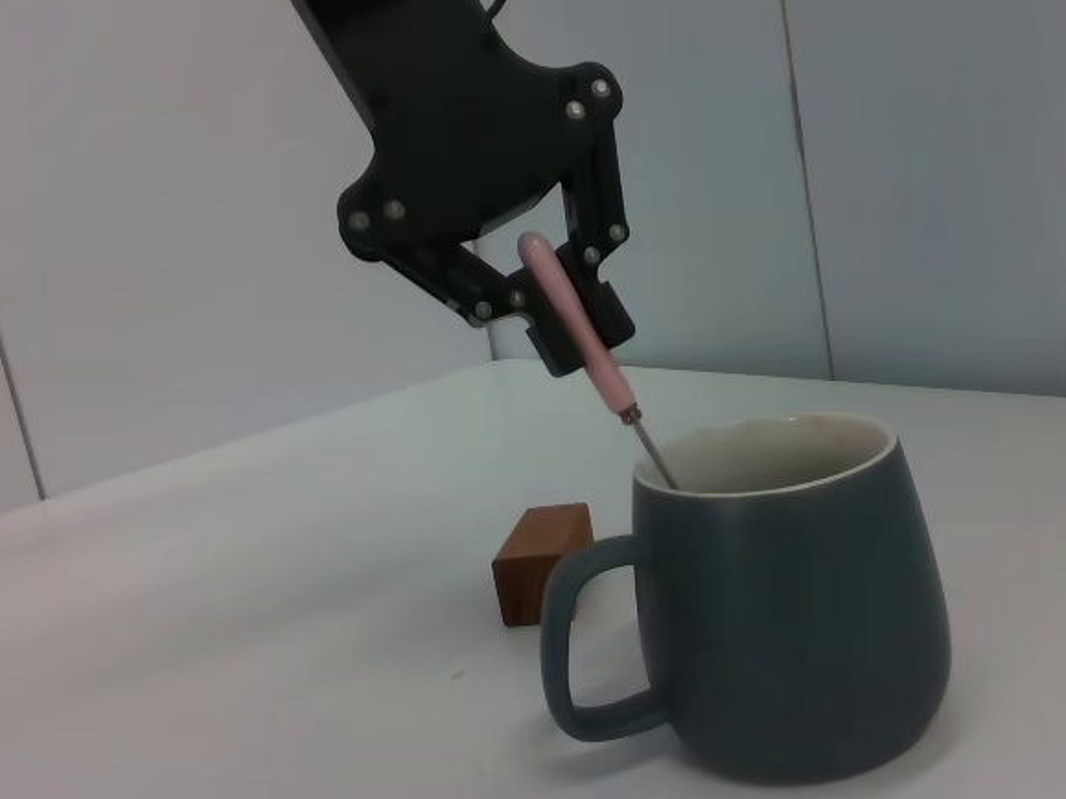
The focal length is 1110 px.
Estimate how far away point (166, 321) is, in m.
0.895
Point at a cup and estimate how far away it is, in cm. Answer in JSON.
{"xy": [790, 625], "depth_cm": 31.8}
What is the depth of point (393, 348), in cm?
102.8
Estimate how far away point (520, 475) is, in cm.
69.6
